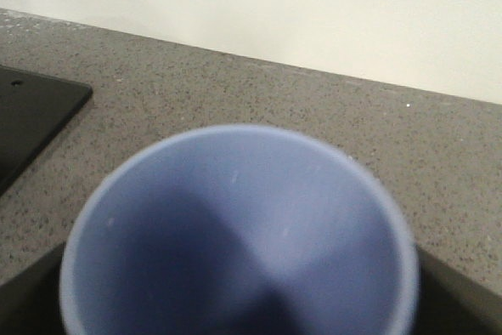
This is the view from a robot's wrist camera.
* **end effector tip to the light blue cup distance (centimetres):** 1.6
